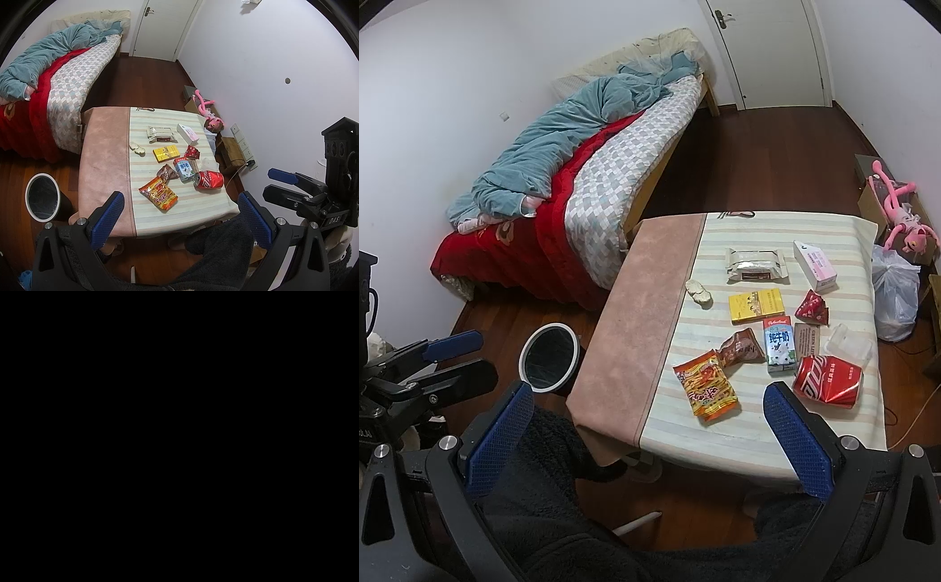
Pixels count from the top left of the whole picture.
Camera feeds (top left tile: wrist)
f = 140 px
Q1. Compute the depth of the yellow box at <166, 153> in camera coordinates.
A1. Estimated at 473 mm.

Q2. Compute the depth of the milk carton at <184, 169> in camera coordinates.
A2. Estimated at 459 mm.

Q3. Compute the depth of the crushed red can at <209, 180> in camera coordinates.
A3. Estimated at 460 mm.

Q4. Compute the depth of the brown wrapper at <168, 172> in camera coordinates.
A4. Estimated at 441 mm.

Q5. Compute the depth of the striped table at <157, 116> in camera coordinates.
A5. Estimated at 570 mm.

